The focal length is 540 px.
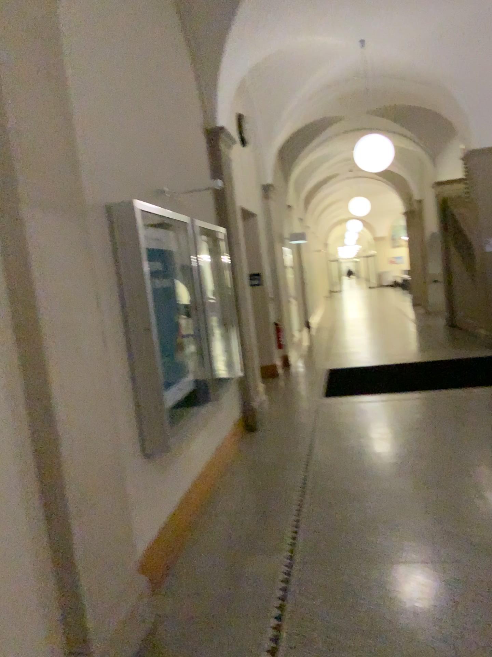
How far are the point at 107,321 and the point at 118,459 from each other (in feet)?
2.42

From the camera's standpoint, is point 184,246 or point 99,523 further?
point 184,246

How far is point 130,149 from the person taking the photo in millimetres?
3580

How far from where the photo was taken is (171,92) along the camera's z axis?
15.5 ft

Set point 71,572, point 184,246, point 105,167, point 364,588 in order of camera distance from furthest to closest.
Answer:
point 184,246 > point 105,167 > point 364,588 > point 71,572

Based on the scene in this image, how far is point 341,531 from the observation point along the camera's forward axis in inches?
135

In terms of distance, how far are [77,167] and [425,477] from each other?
10.8 feet

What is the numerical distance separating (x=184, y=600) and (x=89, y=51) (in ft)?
9.99

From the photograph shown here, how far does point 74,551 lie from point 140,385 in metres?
1.12

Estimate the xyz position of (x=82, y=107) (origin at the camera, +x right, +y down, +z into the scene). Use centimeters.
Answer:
(-85, -112, 285)

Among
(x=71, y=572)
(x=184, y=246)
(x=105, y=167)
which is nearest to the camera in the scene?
(x=71, y=572)

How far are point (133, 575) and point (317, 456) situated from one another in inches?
97.6

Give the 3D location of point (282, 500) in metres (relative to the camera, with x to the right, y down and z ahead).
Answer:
(0.27, 1.33, 4.03)

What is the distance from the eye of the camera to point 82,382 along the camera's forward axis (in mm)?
2381

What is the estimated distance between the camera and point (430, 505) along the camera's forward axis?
12.0 ft

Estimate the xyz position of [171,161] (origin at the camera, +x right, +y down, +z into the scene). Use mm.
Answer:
(-598, -1303, 4445)

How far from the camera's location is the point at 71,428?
2248mm

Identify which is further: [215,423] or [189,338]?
[215,423]

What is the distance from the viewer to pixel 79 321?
2.41 meters

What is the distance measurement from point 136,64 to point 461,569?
3.81 metres

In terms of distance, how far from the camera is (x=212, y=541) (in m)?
3.52

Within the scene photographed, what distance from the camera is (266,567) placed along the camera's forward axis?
3.14 metres
